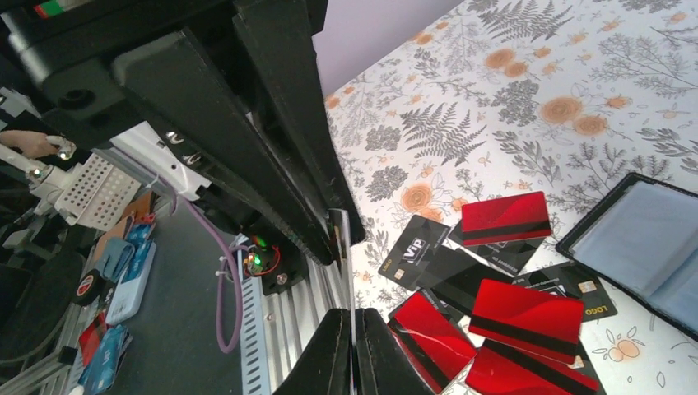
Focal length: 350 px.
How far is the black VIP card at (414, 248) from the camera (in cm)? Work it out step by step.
True size ≈ 8.3 cm
Edges: (395, 281), (432, 220)
Apparent size = √((432 − 395)² + (281 − 220)²) = 71 px
Distance = focal length × true size ÷ apparent size = 350 × 8.3 ÷ 71 = 40.9 cm
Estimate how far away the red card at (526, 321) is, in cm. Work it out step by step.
True size ≈ 5.3 cm
Edges: (520, 348), (534, 290)
Apparent size = √((534 − 520)² + (348 − 290)²) = 60 px
Distance = focal length × true size ÷ apparent size = 350 × 5.3 ÷ 60 = 30.9 cm
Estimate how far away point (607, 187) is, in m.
0.337
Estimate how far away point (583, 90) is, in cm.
41.0
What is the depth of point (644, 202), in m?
0.303
